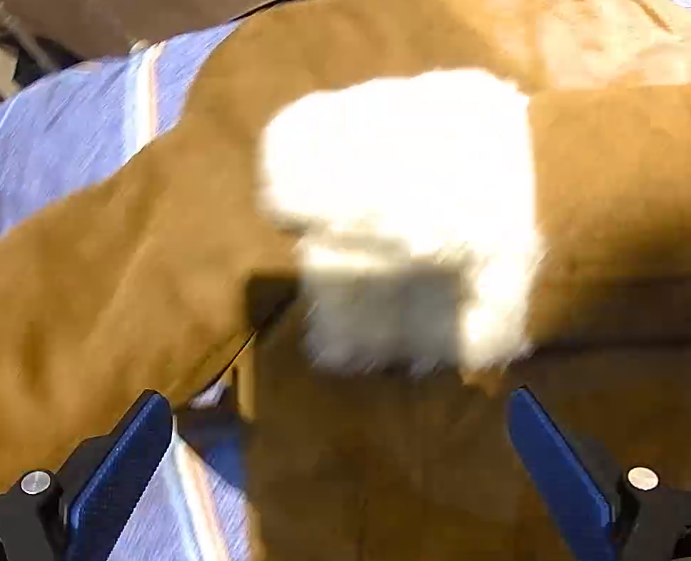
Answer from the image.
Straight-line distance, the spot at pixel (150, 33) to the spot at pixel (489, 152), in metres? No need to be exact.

0.99 metres

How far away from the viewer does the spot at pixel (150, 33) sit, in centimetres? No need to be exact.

86 centimetres

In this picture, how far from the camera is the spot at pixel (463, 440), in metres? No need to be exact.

0.20 metres

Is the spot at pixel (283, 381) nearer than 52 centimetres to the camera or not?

yes

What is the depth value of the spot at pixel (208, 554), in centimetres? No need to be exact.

20 centimetres

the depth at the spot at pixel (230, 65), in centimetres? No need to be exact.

24 centimetres

